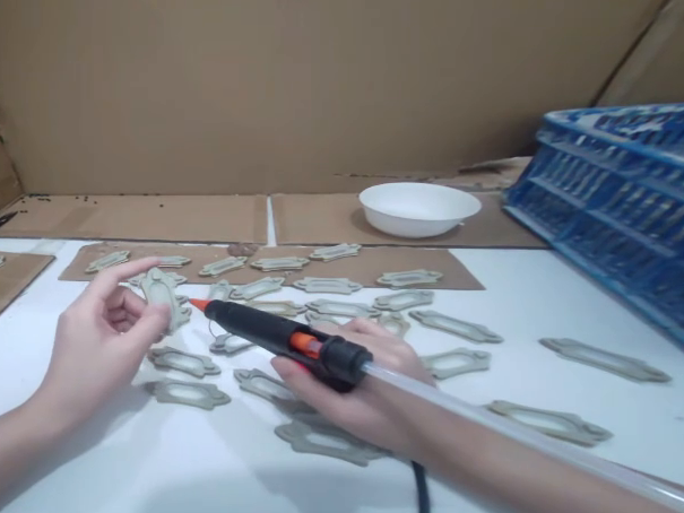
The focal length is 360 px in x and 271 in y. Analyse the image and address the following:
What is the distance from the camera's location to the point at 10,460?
13.3 cm

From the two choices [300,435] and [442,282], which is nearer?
[300,435]

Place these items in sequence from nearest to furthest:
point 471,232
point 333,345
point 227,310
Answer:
point 333,345 → point 227,310 → point 471,232

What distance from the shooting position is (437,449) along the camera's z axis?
9.22 inches

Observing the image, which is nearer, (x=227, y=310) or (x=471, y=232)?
(x=227, y=310)

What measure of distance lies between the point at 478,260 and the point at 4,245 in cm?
57.8

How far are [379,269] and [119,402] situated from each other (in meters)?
0.31

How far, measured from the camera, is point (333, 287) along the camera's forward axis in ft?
1.29

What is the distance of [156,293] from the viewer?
22.0cm

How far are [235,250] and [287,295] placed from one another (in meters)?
0.10

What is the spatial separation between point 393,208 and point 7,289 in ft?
1.50

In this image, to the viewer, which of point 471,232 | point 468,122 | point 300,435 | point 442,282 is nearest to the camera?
point 300,435

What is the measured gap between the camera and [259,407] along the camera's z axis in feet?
0.85

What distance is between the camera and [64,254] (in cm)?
36.0

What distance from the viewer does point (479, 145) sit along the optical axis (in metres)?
0.63

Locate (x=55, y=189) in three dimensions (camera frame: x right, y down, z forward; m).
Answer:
(-0.482, -0.165, 0.504)

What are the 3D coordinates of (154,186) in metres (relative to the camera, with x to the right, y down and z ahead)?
(-0.296, -0.161, 0.546)

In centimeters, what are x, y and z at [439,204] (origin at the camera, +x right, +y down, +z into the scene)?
(9.5, -7.8, 49.2)

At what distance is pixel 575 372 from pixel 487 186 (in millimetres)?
402

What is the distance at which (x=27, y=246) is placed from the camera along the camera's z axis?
360mm

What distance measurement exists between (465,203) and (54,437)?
1.596 feet

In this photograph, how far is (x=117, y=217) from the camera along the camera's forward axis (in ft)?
1.50

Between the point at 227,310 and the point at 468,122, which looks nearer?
the point at 227,310
